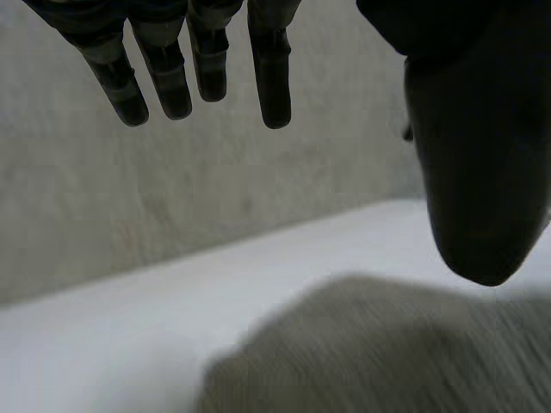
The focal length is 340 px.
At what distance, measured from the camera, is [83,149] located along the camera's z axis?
0.551 m

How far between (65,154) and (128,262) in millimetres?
208

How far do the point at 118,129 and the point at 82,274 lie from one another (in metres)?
0.254

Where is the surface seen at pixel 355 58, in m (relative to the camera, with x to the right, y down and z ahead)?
(0.196, -0.377, 0.837)

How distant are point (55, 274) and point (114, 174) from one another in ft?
0.612

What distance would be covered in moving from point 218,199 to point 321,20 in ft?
1.586

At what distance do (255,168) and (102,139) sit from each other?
29.2 cm

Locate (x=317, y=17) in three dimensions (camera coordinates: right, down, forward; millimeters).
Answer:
(94, -441, 771)

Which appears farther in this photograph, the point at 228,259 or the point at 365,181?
the point at 365,181

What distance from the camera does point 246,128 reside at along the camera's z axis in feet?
2.302

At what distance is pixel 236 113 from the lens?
2.253 feet

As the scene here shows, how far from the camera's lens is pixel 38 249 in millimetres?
528

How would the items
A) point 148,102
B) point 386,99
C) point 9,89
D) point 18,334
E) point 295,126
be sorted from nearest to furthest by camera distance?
1. point 18,334
2. point 9,89
3. point 148,102
4. point 295,126
5. point 386,99

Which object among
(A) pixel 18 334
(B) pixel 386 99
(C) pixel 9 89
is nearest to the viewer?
(A) pixel 18 334

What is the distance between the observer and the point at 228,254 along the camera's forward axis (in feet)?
2.022

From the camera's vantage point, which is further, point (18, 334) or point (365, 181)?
point (365, 181)

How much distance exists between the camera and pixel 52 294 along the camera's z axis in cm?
54.2

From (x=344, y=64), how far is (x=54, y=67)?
609mm

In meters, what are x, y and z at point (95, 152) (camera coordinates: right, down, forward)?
(-0.302, -0.095, 0.561)

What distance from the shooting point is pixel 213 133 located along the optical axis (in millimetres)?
666

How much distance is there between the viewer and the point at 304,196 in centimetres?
78.9

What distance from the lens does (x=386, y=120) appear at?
0.908 metres

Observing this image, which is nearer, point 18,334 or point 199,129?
point 18,334
